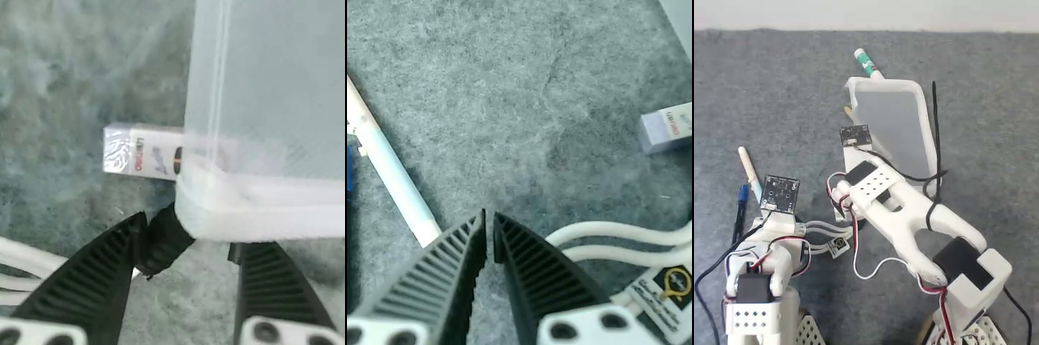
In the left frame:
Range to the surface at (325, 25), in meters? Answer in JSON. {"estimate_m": 0.105}
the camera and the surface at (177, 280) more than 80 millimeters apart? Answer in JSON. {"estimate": true}
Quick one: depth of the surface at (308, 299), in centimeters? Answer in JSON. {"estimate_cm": 8.8}
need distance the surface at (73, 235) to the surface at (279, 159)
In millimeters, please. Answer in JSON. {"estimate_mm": 90}
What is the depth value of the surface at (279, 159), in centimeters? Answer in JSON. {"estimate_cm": 12.2}
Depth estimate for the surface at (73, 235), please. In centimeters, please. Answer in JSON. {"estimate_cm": 13.9}
